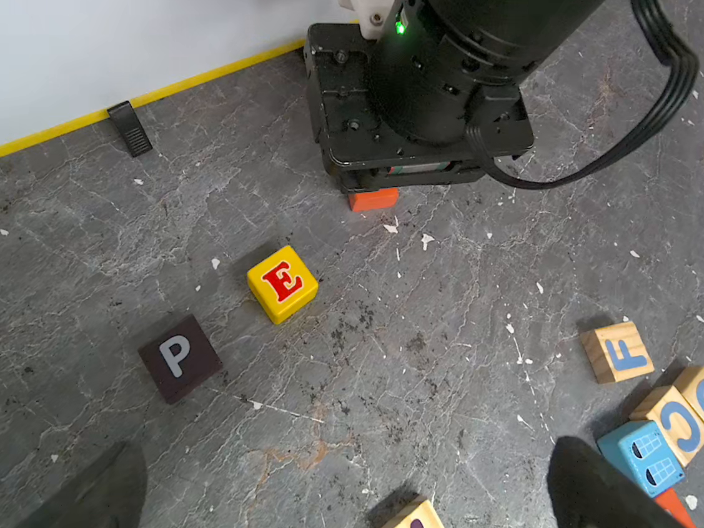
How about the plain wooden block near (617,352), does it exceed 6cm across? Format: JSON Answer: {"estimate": false}
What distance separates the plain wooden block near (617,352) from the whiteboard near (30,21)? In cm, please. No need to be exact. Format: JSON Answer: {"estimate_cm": 36}
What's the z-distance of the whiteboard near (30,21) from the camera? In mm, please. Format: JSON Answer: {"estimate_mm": 207}
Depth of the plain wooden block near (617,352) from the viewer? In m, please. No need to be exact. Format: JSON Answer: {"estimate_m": 0.25}
